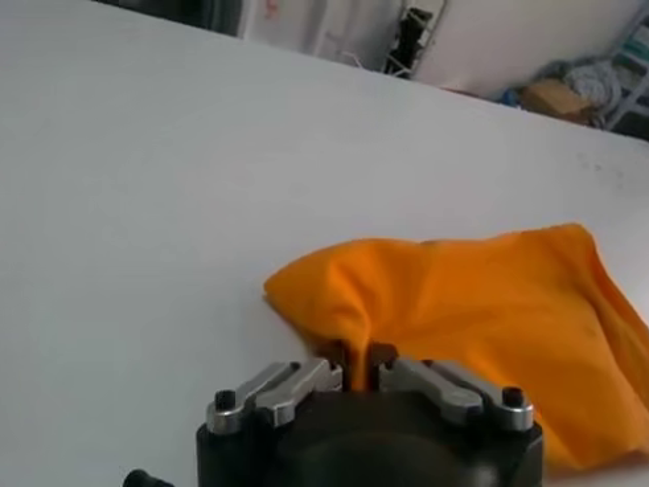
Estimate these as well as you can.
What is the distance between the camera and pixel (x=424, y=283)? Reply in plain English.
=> The distance from the camera to pixel (x=424, y=283) is 0.268 m.
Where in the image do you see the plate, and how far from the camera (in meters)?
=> I don't see the plate anywhere in the frame.
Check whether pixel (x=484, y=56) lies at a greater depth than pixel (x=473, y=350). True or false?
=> True.
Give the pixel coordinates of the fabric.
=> (x=489, y=311)
